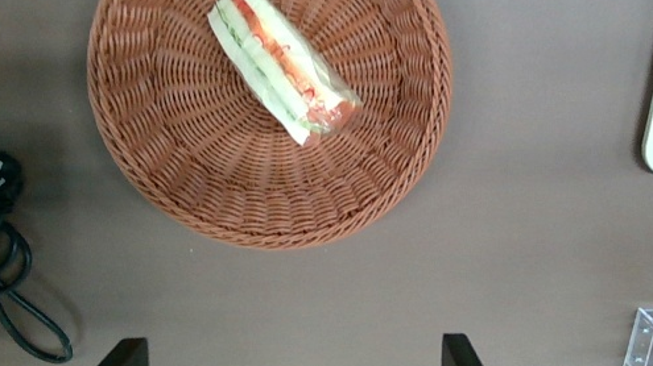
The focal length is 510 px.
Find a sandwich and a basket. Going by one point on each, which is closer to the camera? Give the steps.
Sandwich: pixel (280, 59), depth ~ 37.1 cm
Basket: pixel (156, 148), depth ~ 44.9 cm
Depths: 37.1 < 44.9
Answer: sandwich
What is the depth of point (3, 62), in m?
0.443
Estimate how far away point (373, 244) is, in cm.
53.0
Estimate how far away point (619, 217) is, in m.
0.551
